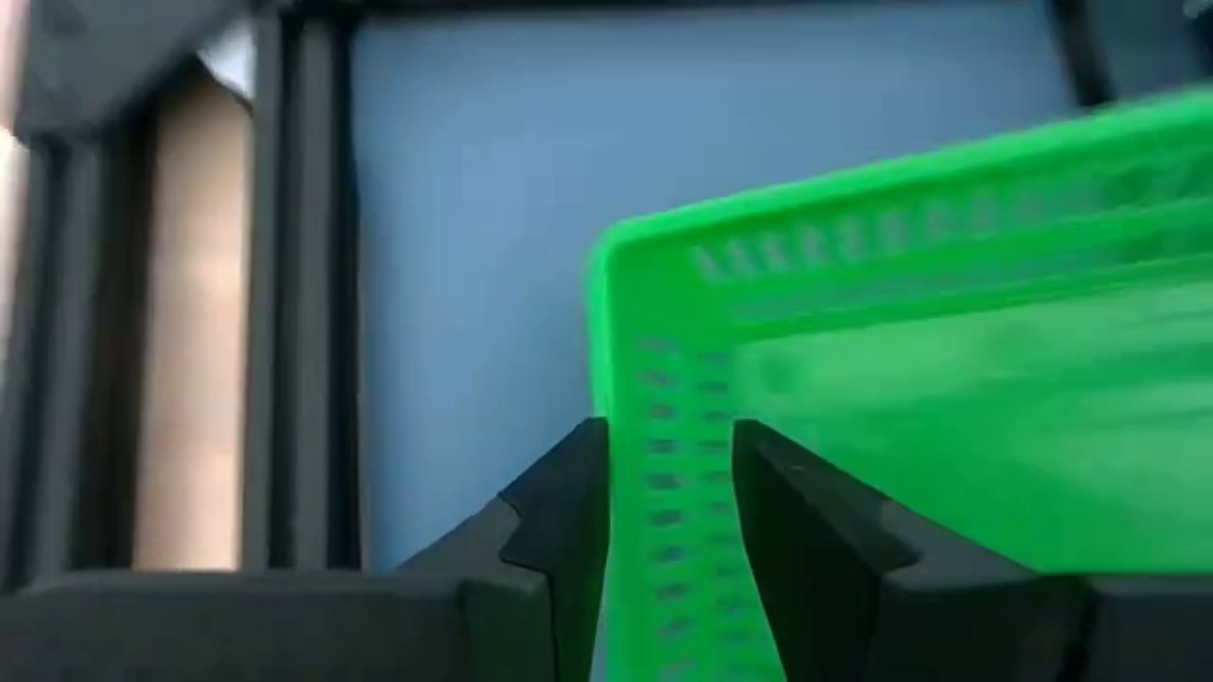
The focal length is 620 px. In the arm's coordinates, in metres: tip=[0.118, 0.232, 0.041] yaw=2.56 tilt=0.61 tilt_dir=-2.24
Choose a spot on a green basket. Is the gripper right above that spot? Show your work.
Green basket: pixel (937, 309)
Spot straight below the gripper: (666, 454)
Offset right in the picture ≈ 0.064 m
Offset up in the picture ≈ 0.034 m
Picture right, in the arm's axes = (cos(yaw), sin(yaw)) = (cos(2.56), sin(2.56)) = (-0.836, 0.549)
Picture up, in the arm's axes = (-sin(yaw), cos(yaw)) = (-0.549, -0.836)
Move = offset right * picture right + offset up * picture up = 0.064 * (-0.836, 0.549) + 0.034 * (-0.549, -0.836) = (-0.072, 0.007) m
New position = tip + move = (0.118, 0.232) + (-0.072, 0.007) = (0.046, 0.239) m
Length of the move = sqrt((-0.072)^2 + 0.007^2) = 0.072 m
Lined up (within 0.02 m)? 0.072 >= 0.02, so no
